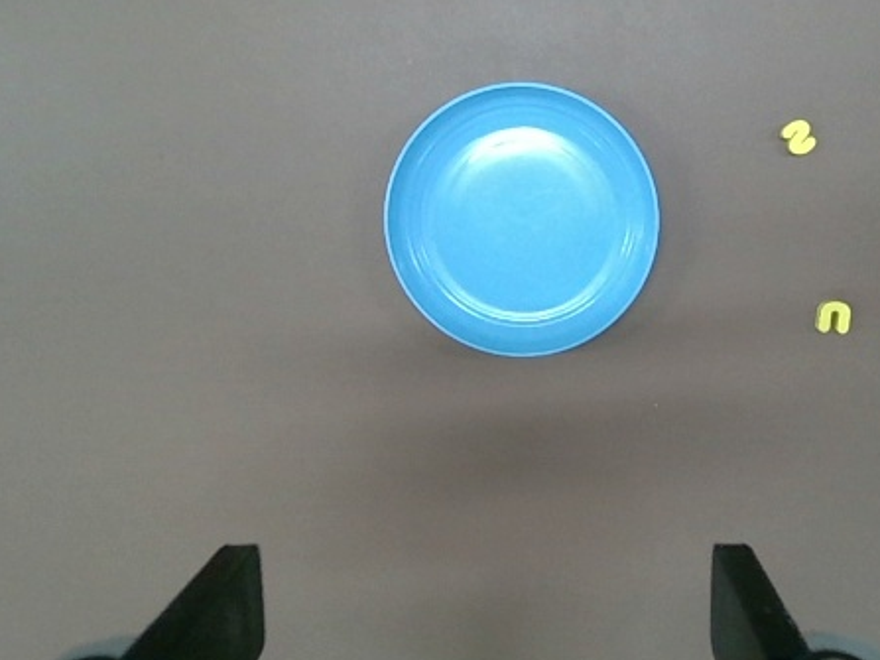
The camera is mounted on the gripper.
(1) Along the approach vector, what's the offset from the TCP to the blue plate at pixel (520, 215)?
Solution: 16.1in.
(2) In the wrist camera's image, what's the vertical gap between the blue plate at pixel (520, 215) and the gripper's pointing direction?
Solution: Up 2.7in.
